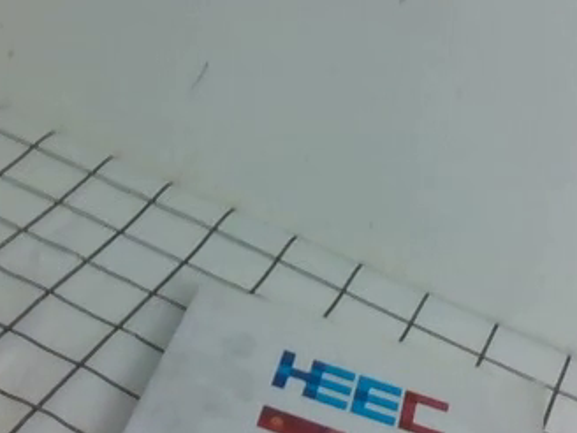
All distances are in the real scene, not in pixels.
how far is it the spot at (280, 263) to the spot at (241, 386) Approx. 136 millimeters.
how far is it the spot at (208, 85) to the spot at (171, 66) Approx. 29 millimeters.
how far is it the spot at (310, 73) to the spot at (13, 352) Approx. 247 millimeters.
Work out how far the spot at (280, 263) is from the camera's viewpoint. Approx. 704 millimeters.
Distance of the spot at (13, 352) from the lens? Approx. 588 millimeters.
Would you say the spot at (208, 85) or the spot at (241, 386) is farther from the camera? The spot at (208, 85).
camera to the spot at (310, 73) distance pls Approx. 665 millimeters.
